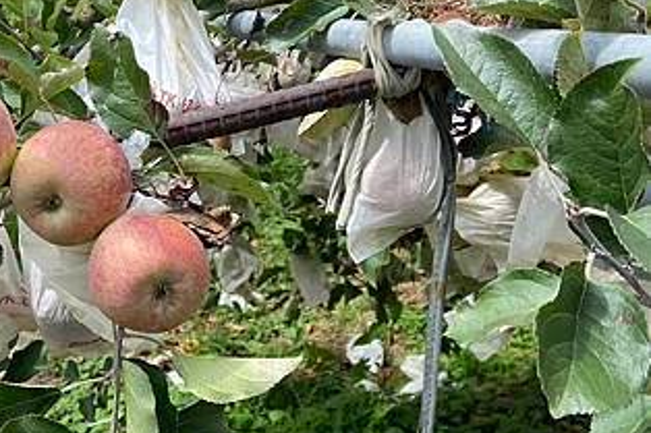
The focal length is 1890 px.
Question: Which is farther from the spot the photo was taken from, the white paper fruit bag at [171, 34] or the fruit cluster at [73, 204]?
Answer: white paper fruit bag

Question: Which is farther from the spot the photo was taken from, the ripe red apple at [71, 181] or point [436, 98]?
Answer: point [436, 98]

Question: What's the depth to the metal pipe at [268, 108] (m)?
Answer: 1.388

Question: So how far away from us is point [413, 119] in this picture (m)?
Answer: 1.550

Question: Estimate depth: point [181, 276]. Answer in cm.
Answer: 125.8

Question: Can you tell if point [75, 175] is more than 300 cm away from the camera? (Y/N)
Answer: N.

